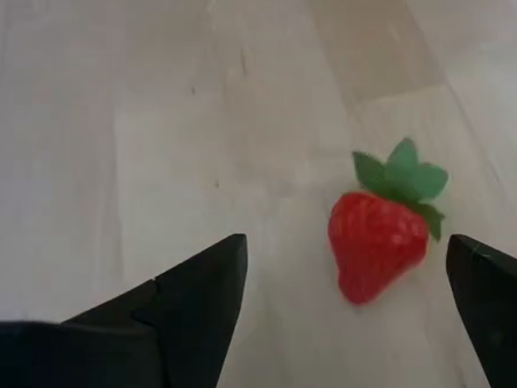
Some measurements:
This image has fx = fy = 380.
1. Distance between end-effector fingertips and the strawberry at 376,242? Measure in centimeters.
Approx. 0.8 cm
